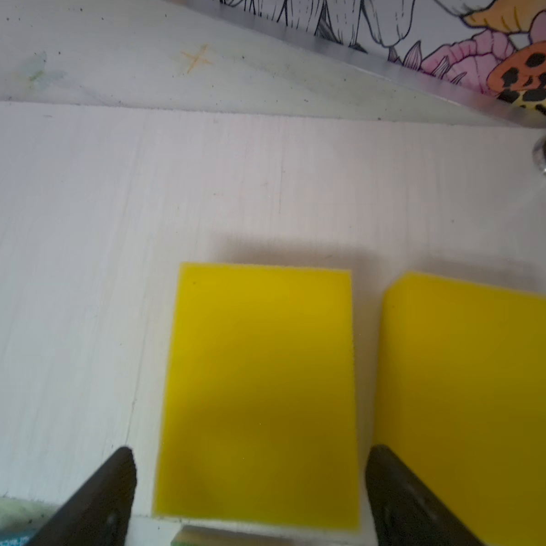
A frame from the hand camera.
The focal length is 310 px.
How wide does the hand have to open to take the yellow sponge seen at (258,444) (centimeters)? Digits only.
6.8
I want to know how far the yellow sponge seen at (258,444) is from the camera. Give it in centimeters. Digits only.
10.7
